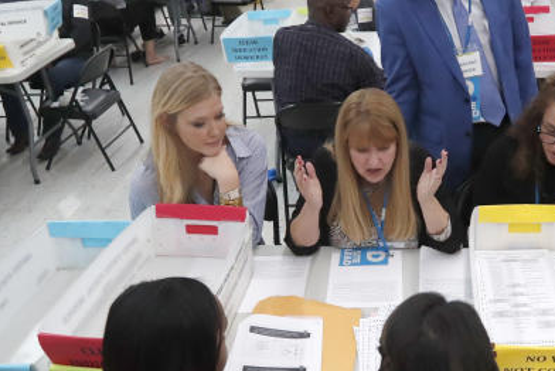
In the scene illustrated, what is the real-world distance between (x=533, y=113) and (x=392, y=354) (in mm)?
1345

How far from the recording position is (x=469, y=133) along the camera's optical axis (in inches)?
100

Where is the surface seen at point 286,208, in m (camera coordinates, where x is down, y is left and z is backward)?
(0.11, -0.05, -2.88)

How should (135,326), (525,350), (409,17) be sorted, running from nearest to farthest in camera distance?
1. (135,326)
2. (525,350)
3. (409,17)

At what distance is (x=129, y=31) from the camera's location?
607cm

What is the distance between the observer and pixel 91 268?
1.75 m

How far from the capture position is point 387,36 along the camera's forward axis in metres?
2.50

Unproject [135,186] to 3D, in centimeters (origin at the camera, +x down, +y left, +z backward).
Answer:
(1, 47, -229)

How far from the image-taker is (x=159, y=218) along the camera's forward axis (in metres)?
1.95

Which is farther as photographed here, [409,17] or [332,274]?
[409,17]

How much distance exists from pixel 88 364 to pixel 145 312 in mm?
529

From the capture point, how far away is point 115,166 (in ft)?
15.2

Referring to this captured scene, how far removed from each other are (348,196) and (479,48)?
38.1 inches

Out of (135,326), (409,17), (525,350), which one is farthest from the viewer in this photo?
(409,17)

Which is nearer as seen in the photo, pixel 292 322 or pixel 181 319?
pixel 181 319

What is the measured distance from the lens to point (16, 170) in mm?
4760

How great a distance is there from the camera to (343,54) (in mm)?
3049

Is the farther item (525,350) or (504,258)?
(504,258)

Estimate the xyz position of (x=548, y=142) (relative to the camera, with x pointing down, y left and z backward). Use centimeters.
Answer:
(-14, -88, -199)

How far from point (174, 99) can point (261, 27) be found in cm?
235

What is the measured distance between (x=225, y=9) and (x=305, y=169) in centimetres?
568

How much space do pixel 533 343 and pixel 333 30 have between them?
7.29 ft

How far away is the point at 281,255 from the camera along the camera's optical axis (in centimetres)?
206
